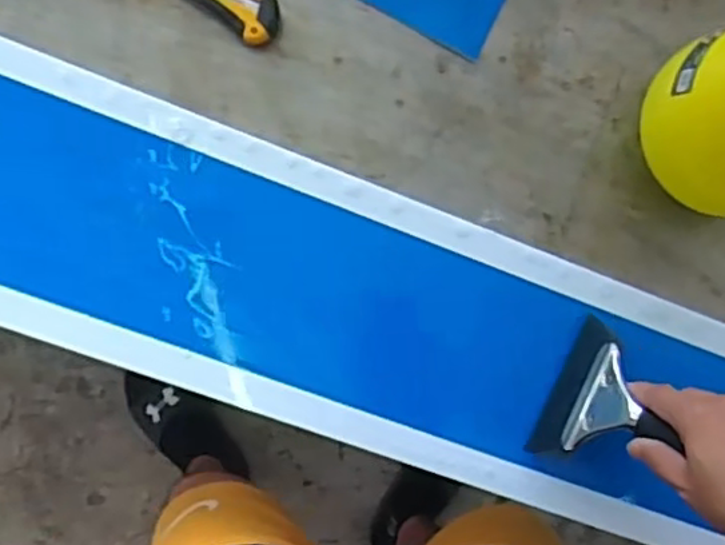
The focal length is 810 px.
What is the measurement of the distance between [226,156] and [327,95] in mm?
93

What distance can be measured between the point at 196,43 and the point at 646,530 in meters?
0.52

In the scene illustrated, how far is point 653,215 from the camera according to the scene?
668 millimetres

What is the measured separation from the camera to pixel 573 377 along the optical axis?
61.6cm

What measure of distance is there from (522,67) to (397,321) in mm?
238

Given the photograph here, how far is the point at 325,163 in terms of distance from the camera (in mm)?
667

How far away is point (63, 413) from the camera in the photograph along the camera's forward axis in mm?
1383

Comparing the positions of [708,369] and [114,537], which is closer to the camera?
[708,369]

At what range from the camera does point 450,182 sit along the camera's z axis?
2.189ft

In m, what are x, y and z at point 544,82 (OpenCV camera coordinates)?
(0.151, -0.157, 0.667)

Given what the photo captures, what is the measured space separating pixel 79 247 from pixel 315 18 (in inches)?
10.06

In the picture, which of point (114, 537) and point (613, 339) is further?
point (114, 537)

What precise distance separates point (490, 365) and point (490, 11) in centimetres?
29.5

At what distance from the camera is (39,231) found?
675 mm

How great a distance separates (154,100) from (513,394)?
1.216ft

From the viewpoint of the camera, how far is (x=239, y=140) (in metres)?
0.66

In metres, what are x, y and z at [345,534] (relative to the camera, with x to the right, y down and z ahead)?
(-0.026, 0.439, 1.357)

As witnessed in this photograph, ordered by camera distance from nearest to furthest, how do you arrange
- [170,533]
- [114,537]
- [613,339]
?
1. [613,339]
2. [170,533]
3. [114,537]

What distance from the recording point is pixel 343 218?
0.68 metres

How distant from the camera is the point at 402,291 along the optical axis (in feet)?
2.30

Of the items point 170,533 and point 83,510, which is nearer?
point 170,533

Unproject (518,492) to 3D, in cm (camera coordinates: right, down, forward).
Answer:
(12.7, 17.9, 64.1)

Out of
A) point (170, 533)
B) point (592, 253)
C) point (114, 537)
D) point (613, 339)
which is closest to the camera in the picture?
point (613, 339)
